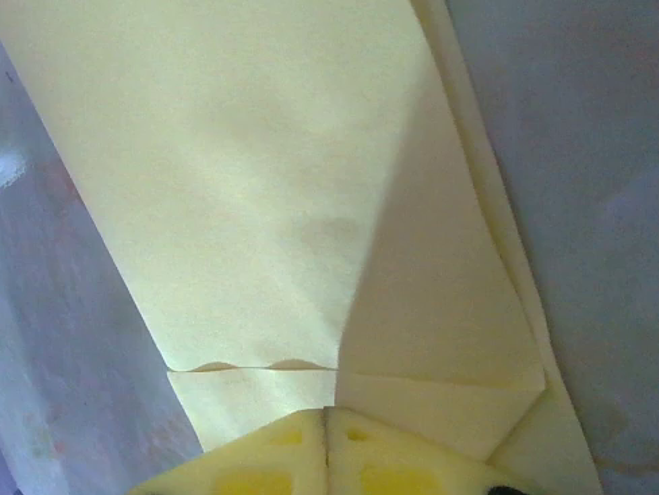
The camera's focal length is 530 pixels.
Of point (475, 252) and point (173, 158), which sits deeper in the scene? Reply in plain English.
Between point (475, 252) and point (173, 158), the more distant from the lens is point (173, 158).
What distance separates the paper at (233, 132) from the camera? Reply in plain English.
The camera is separated from the paper at (233, 132) by 3.4 in.
Quick one: depth of point (286, 205)? Reply in plain English.
Looking through the camera, point (286, 205) is about 3.3 in away.
Depth ordering question: point (33, 47) in front of point (375, 425) relative to the camera? True or false?
False.
Camera-to-point (328, 188) range? Reply in plain English.
In this image, the depth of point (328, 188) is roughly 3.0 in.
Can you tell how far point (70, 165) is from the camera? Reply in plain English.
Looking through the camera, point (70, 165) is about 5.6 in away.
How far apart are point (33, 47) and the paper at (233, 132) in real space, point to point? Reply in plain English.
The distance from point (33, 47) to the paper at (233, 132) is 3.3 in.
